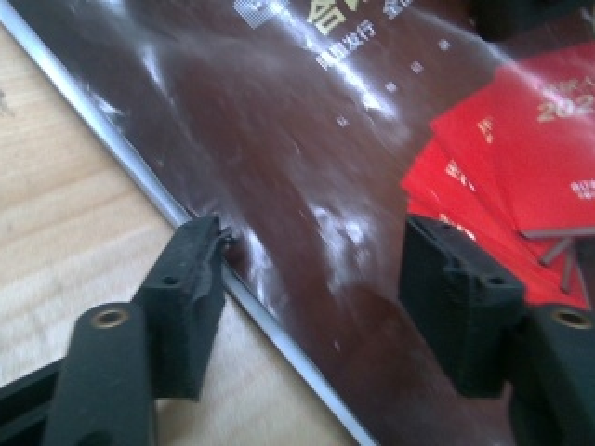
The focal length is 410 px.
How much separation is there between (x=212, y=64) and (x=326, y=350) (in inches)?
4.05

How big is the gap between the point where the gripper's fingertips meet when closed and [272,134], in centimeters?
4.0

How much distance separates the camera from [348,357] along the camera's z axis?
0.093 m

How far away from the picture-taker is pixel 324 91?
0.147m

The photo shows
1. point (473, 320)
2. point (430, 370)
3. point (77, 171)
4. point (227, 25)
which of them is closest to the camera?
point (473, 320)

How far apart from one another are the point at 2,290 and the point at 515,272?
137mm

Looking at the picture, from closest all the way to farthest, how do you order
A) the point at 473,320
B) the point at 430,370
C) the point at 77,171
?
the point at 473,320, the point at 430,370, the point at 77,171

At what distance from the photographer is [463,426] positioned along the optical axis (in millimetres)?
91

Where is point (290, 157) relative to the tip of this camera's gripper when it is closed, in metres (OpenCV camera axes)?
(-0.004, -0.028, 0.010)

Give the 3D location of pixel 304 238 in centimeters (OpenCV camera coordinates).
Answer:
(0.2, 0.4, 10.6)

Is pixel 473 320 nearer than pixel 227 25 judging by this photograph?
Yes

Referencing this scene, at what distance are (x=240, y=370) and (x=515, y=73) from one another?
160mm

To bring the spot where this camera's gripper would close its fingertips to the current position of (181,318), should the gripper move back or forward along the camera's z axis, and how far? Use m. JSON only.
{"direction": "back", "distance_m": 0.047}

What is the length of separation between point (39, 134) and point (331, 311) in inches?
4.06

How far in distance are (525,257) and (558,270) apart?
0.010 metres

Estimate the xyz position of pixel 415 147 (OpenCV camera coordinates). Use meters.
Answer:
(0.041, -0.026, 0.143)

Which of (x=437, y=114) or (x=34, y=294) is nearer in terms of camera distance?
(x=34, y=294)

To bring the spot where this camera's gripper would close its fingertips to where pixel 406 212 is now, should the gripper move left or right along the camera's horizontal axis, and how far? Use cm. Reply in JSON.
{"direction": "right", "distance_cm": 3.0}

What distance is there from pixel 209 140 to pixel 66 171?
0.143 feet

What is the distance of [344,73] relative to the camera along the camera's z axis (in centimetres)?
15.5

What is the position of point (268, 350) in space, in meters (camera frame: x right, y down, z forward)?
(-0.008, 0.034, 0.106)

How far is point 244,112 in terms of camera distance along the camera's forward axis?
0.131 m

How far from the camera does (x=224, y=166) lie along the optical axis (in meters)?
0.116

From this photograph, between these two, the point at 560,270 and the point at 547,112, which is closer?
the point at 560,270

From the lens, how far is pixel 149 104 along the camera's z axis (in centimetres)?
12.3

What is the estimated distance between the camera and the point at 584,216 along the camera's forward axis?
0.131m

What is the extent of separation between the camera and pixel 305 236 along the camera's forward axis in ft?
0.350
